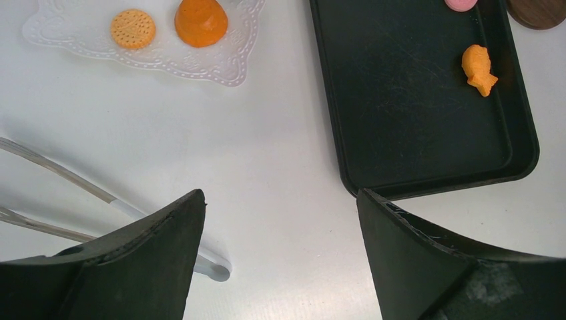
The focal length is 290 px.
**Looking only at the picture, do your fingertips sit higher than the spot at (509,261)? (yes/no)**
Yes

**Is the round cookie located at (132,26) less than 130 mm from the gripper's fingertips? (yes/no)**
No

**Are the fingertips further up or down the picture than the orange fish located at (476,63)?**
Down

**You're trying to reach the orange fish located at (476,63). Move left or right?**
Right

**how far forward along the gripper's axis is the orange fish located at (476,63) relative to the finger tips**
~23.2 cm

